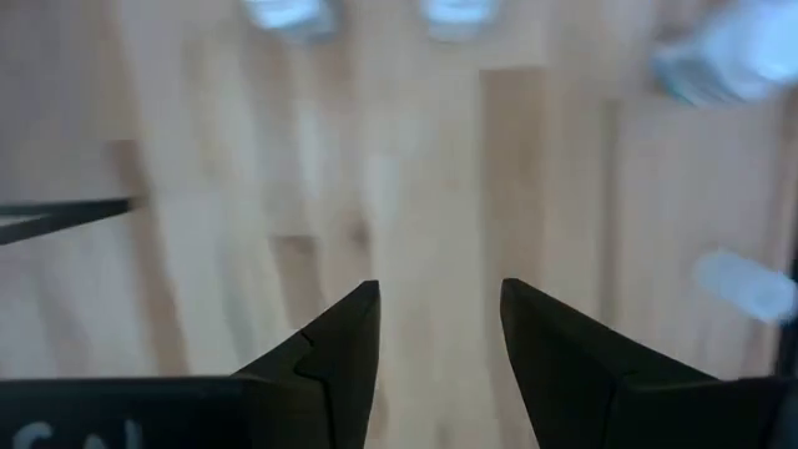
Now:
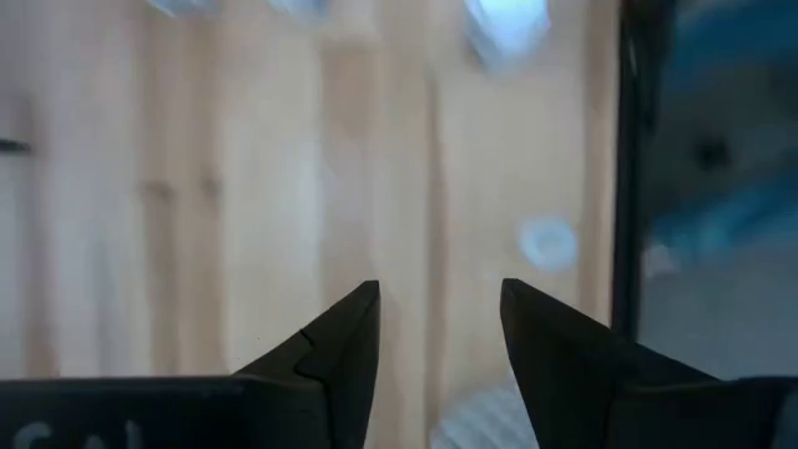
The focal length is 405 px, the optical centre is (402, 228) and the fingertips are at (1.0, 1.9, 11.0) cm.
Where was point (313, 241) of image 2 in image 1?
[476, 293]
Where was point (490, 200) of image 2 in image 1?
[670, 244]
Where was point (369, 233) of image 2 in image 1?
[538, 283]
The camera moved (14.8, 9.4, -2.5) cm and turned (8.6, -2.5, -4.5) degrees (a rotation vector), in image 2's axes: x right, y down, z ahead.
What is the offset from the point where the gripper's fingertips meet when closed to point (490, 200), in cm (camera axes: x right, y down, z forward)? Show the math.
Match in image 1: (670, 244)
Lens distortion: small
Corrected for the turn = (670, 244) rotated by (-8.6, 2.5, 4.5) degrees = (698, 330)
Shift in x = 698 - 490 = 208 px
Pixels from centre = 698 - 402 = 296 px
Depth = (focal length * move right - pixels from centre * move ahead) / shift = (405 * 14.8 - 296 * (-2.5)) / 208 = (5994 - (-740)) / 208 = 6734 / 208 = 32.4 cm
Right of the camera = (x - centre x) * depth / focal length = (490 - 402) * 32.4 / 405 = 7.0 cm
Down from the camera = (y - centre y) * depth / focal length = (200 - 228) * 32.4 / 405 = -2.2 cm
From the fingertips = (right, down, depth) - fingertips = (7.0, -2.2, 32.4) - (1.0, 1.9, 11.0) = (6.0, -4.1, 21.4) cm
Between the fingers? no
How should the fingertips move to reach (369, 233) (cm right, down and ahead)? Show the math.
Match in image 1: (538, 283)
Lens distortion: small
Corrected for the turn = (538, 283) rotated by (-8.6, 2.5, 4.5) degrees = (556, 360)
Shift in x = 556 - 369 = 187 px
Pixels from centre = 556 - 402 = 154 px
Depth = (focal length * move right - pixels from centre * move ahead) / shift = (405 * 14.8 - 154 * (-2.5)) / 187 = (5994 - (-385)) / 187 = 6379 / 187 = 34.1 cm
Right of the camera = (x - centre x) * depth / focal length = (369 - 402) * 34.1 / 405 = -2.8 cm
Down from the camera = (y - centre y) * depth / focal length = (233 - 228) * 34.1 / 405 = 0.4 cm
From the fingertips = (right, down, depth) - fingertips = (-2.8, 0.4, 34.1) - (1.0, 1.9, 11.0) = (-3.8, -1.5, 23.1) cm
Between the fingers? no
